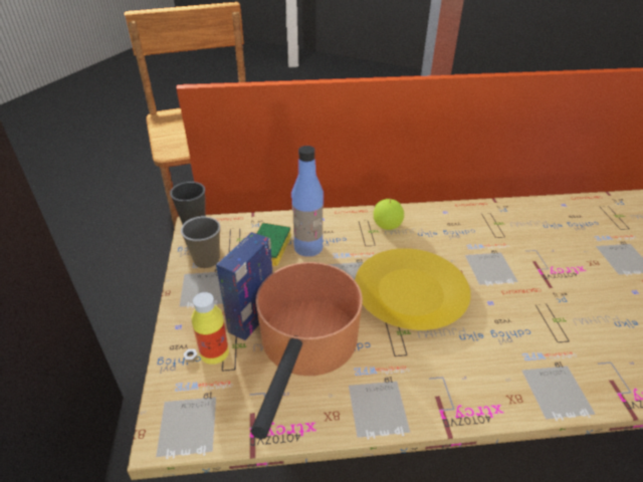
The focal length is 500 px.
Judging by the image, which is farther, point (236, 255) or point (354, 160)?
point (354, 160)

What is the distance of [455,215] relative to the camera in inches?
44.33

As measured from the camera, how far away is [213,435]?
71.6cm

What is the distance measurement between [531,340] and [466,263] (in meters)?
0.208

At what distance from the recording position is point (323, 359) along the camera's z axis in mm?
770

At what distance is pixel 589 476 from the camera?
1.359 metres

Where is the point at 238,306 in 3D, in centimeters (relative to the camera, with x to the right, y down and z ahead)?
(-13.3, 10.5, 79.4)

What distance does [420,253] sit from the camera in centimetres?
99.8

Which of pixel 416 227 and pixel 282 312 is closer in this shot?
pixel 282 312

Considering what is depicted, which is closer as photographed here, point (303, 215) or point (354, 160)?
point (303, 215)

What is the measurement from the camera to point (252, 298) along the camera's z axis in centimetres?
82.0

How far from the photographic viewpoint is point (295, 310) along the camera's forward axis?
89.6cm

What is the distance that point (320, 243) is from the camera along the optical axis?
3.322ft

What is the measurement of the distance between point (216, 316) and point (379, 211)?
444mm

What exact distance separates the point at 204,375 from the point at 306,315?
203 millimetres

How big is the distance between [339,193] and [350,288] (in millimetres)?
715

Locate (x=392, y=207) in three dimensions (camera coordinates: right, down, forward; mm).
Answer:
(149, -71, 1046)
